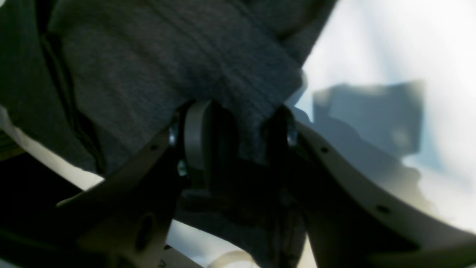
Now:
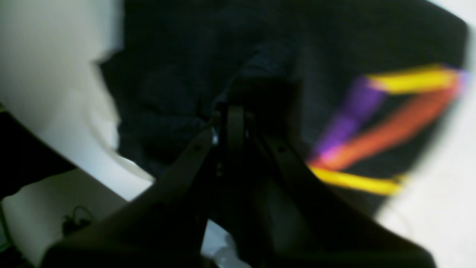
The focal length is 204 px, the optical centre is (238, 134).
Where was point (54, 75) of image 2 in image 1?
out of view
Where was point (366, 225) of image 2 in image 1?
on the gripper
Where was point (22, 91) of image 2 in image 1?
out of view
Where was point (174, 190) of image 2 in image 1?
on the gripper
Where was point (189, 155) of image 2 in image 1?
on the gripper
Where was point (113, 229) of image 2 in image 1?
on the gripper
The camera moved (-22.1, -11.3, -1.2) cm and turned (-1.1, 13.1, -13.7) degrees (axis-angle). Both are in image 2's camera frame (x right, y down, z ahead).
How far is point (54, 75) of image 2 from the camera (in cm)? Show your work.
Same point in image 1: out of view, so can't triangulate
Depth by eye ≈ 22.8 cm
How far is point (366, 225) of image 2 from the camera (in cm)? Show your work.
Same point in image 1: it moves with the camera, so can't triangulate
Depth by eye ≈ 5.1 cm
